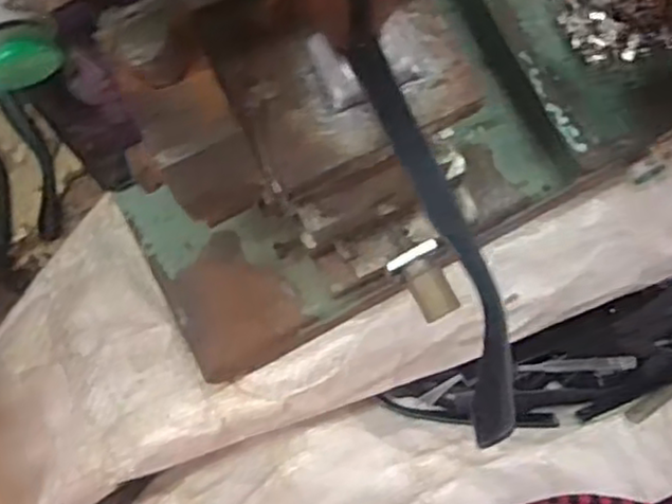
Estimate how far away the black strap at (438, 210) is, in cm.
23.6
